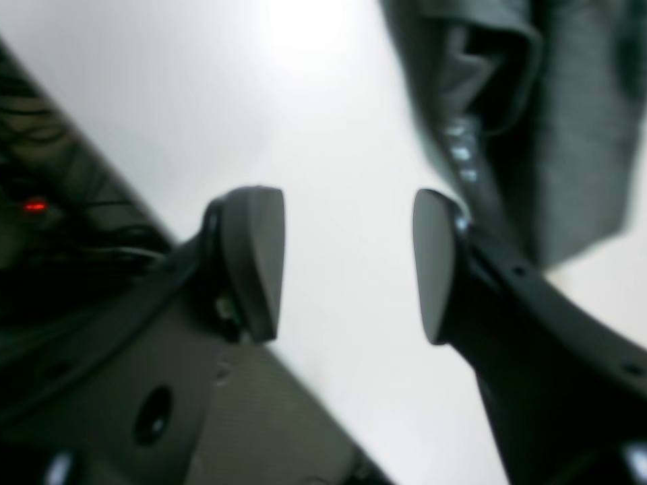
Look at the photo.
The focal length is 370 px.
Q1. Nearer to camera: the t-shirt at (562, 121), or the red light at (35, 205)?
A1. It looks like the t-shirt is nearer.

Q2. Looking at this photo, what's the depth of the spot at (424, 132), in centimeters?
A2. About 19.2 centimeters.

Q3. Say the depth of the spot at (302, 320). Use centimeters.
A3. It's 16.7 centimeters away.

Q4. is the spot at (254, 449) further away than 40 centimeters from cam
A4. yep

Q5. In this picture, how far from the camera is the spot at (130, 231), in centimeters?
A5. The depth is 80.0 centimeters.

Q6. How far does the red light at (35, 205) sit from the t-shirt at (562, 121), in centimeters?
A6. Around 87.0 centimeters.

